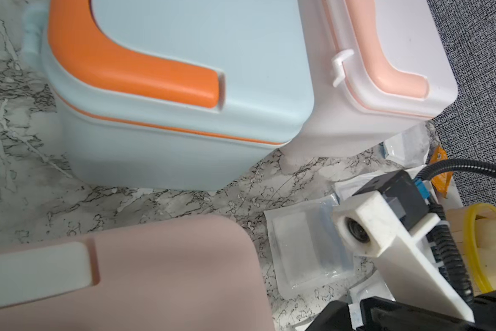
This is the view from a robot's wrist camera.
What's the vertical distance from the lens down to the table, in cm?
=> It's 26.7 centimetres up.
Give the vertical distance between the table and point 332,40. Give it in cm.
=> It's 12.2 centimetres up.
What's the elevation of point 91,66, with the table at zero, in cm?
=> Its height is 14.5 centimetres.
